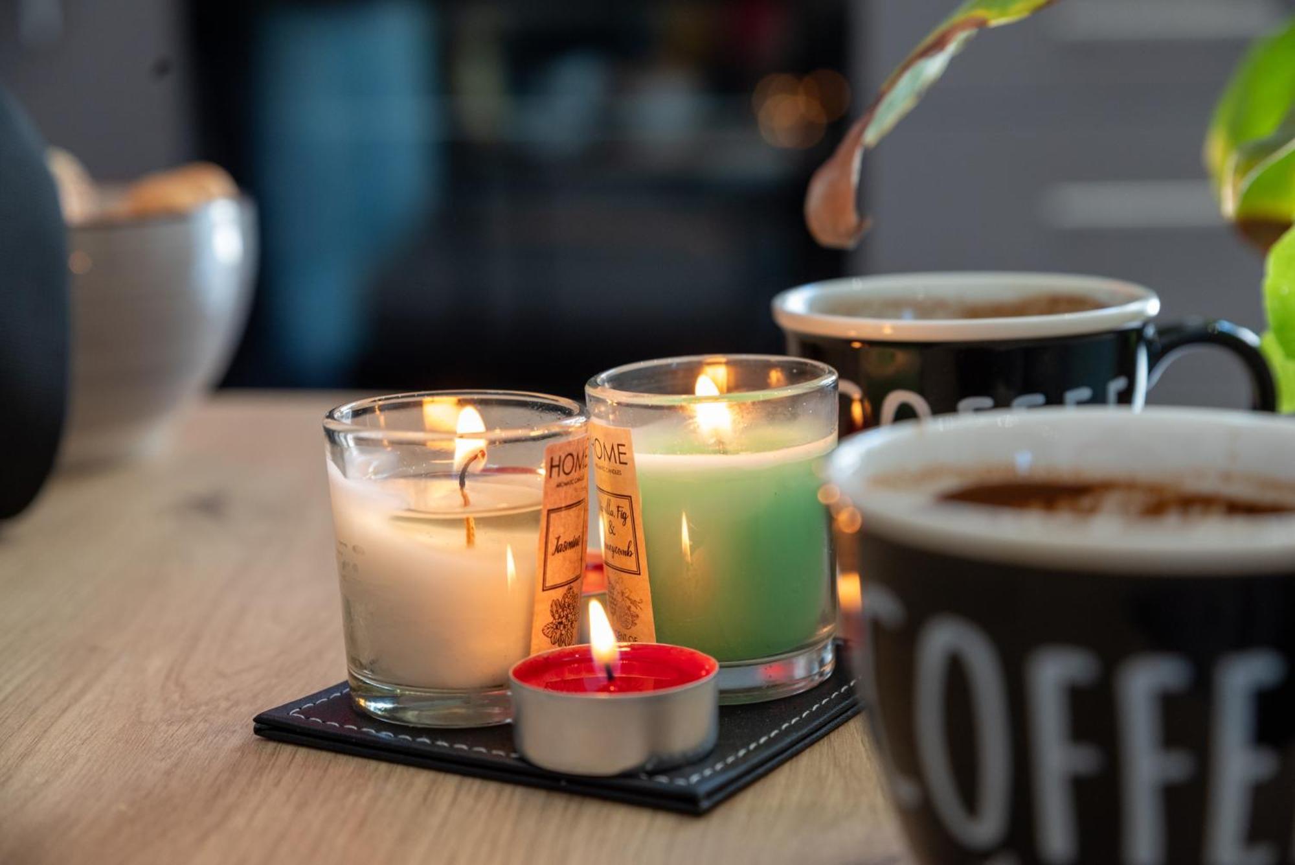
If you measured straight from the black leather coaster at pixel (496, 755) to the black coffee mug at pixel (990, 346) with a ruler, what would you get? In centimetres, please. 13.6 centimetres
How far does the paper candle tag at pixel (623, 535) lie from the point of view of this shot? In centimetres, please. 43.2 centimetres
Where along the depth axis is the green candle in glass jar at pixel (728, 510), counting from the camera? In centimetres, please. 42.6 centimetres
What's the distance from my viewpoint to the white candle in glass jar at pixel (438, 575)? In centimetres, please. 41.7 centimetres
